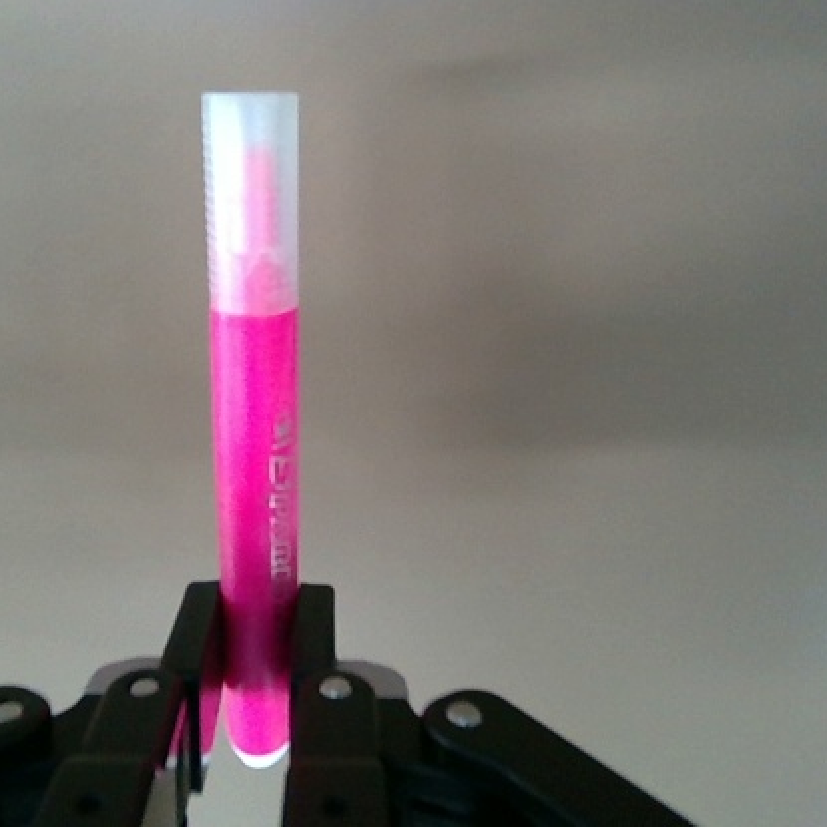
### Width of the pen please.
1.5cm.

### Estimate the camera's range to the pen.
13.4cm.

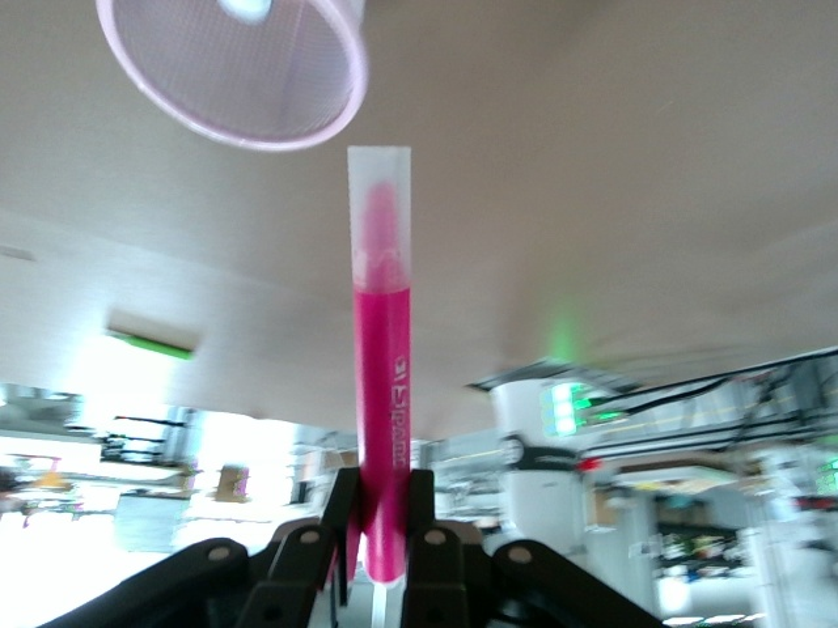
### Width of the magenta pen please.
1.5cm.

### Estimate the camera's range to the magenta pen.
13.3cm.

